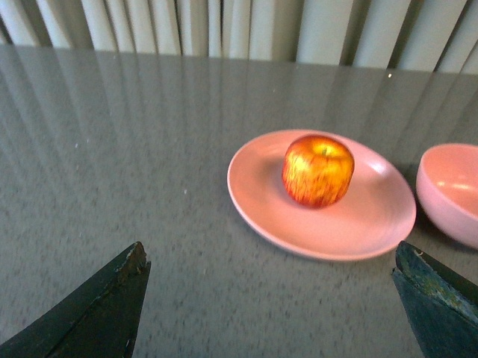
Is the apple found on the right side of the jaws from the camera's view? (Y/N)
Y
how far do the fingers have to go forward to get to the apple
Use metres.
0.165 m
